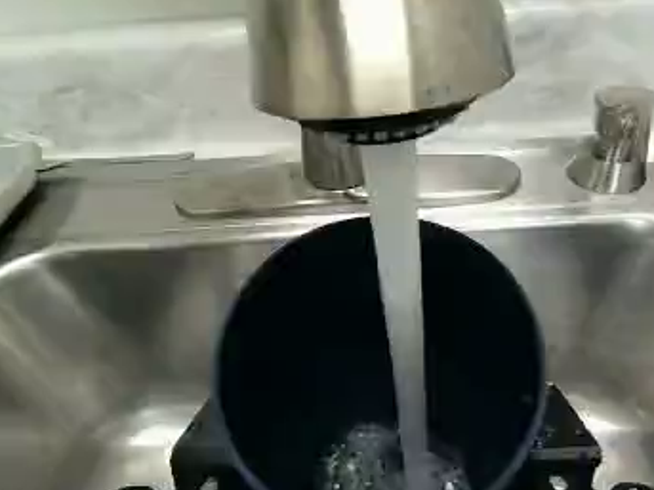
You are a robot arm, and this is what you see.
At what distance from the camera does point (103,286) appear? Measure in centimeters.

Depth: 37 centimeters.

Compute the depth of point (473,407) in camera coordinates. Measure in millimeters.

Point (473,407) sits about 148 millimeters away.

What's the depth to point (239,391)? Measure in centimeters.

Its depth is about 12 centimeters.

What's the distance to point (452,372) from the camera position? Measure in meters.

Close to 0.15 meters.

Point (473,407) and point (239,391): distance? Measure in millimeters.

Just about 79 millimeters.

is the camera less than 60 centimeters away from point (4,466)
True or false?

True.

